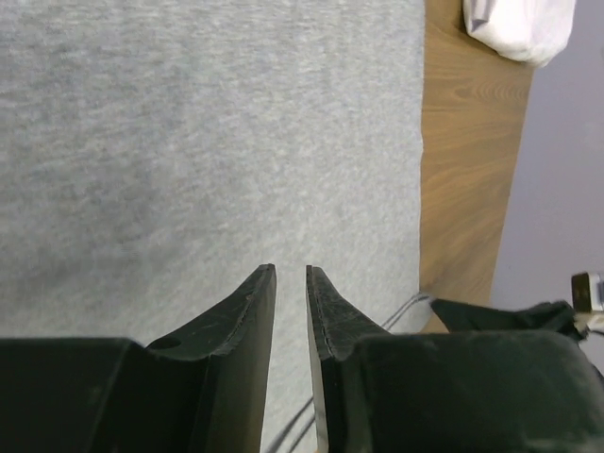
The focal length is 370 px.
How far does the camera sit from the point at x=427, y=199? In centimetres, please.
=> ~37.5 centimeters
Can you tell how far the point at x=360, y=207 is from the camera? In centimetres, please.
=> ~28.5 centimeters
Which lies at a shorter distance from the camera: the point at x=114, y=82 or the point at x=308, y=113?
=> the point at x=114, y=82
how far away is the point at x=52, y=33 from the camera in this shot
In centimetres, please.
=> ~12.3 centimeters
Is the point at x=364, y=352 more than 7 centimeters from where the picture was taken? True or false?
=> false
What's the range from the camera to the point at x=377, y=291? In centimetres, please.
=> ~33.8 centimeters
